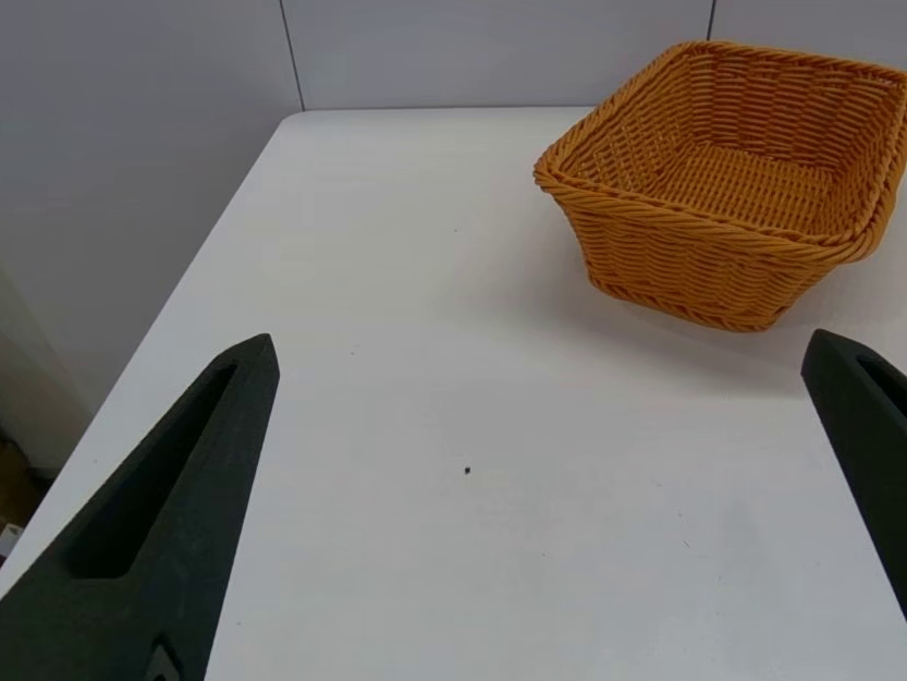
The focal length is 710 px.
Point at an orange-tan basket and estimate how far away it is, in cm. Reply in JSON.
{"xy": [723, 177], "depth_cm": 56.6}
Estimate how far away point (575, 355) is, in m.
0.43
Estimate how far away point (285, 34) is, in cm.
66.5
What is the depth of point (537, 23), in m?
0.65
